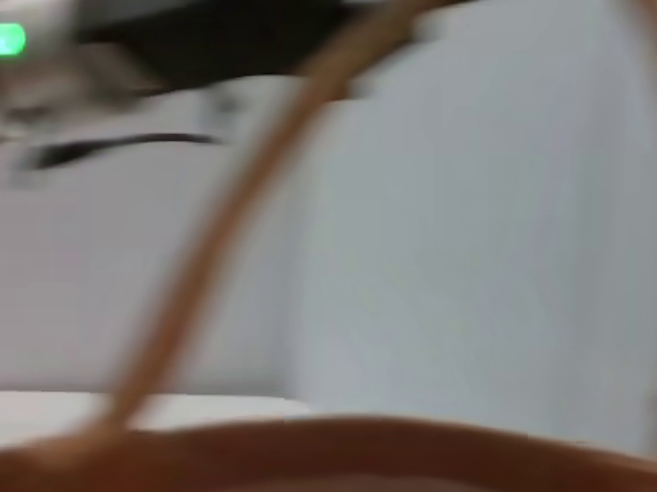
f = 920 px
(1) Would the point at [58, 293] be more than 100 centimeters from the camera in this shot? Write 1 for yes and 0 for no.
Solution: 0
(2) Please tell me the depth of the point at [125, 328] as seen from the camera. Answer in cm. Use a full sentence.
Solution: The camera sees the point at [125, 328] at a depth of 85.8 centimeters.
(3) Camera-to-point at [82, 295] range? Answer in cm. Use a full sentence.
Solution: The camera sees the point at [82, 295] at a depth of 84.7 centimeters.
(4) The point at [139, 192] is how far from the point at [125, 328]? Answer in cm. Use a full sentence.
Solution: The 3D distance between the point at [125, 328] and the point at [139, 192] comes to 12.9 centimeters.
